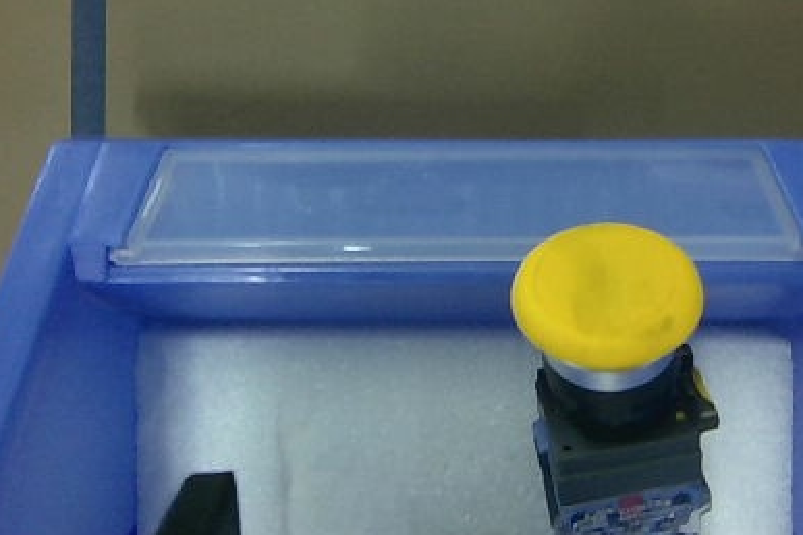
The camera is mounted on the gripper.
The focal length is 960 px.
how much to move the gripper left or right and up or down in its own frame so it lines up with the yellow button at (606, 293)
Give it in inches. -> Right by 0.7 in / up by 0.9 in
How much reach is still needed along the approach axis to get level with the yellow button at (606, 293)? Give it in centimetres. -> 3.7 cm
